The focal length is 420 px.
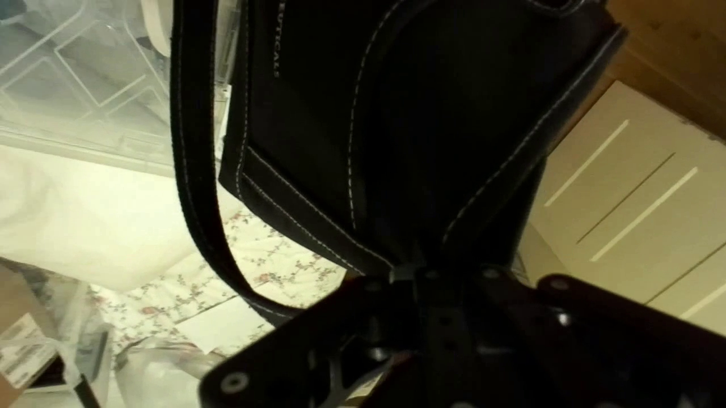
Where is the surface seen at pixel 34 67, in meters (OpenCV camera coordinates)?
(-0.344, -0.145, 0.434)

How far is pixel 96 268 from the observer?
0.870 m

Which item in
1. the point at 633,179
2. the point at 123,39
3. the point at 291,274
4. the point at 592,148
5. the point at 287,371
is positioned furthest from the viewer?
the point at 592,148

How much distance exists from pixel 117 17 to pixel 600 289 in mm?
488

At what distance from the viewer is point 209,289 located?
112.4 cm

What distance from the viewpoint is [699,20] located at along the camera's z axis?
1.911 m

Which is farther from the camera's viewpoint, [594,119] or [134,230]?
[594,119]

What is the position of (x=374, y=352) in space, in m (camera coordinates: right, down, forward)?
(0.003, 0.043, 0.123)

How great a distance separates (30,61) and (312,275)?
0.778 metres

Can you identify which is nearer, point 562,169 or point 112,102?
point 112,102

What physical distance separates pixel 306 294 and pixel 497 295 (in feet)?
3.511

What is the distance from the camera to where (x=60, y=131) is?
1.591 ft

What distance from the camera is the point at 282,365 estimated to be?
8.9 centimetres

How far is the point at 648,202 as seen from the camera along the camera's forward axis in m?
1.713

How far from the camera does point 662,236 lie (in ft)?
5.268

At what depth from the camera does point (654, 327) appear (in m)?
0.102

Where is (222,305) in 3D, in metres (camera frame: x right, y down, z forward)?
(-0.401, 0.278, 1.172)

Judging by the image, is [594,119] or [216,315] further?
[594,119]

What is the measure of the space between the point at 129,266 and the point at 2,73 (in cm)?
54.1

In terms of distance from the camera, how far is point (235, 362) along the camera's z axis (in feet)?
0.295

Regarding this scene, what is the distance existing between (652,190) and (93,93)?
196.1cm

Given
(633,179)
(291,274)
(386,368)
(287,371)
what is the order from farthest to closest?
1. (633,179)
2. (291,274)
3. (386,368)
4. (287,371)

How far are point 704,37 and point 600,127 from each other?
2.012ft
